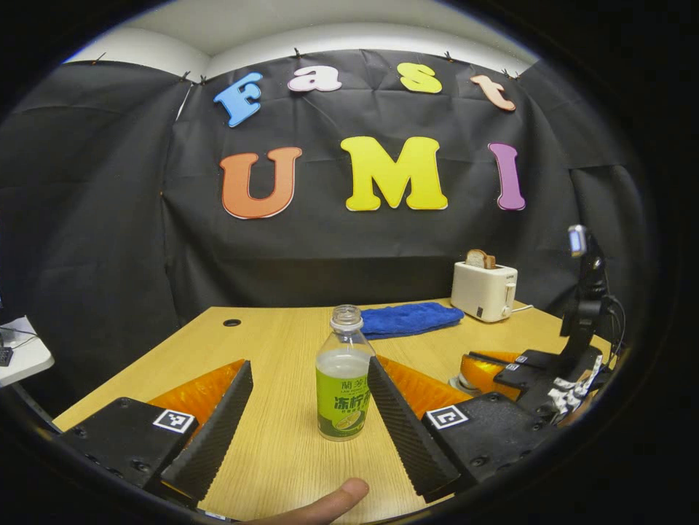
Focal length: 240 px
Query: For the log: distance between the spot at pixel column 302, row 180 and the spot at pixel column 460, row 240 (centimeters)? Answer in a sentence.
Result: A straight line from the spot at pixel column 302, row 180 to the spot at pixel column 460, row 240 would be 56.4 centimeters long.
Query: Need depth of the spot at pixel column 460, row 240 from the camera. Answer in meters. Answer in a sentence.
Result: From the viewpoint of this photo, the spot at pixel column 460, row 240 is 0.724 meters away.
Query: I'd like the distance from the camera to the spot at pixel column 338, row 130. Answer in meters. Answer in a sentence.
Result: The spot at pixel column 338, row 130 is at a depth of 0.677 meters.
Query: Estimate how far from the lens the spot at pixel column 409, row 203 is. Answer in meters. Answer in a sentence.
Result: The distance from the camera to the spot at pixel column 409, row 203 is 0.705 meters.
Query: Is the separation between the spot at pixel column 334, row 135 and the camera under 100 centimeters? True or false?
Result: true
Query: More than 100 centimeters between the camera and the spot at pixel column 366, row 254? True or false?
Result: false
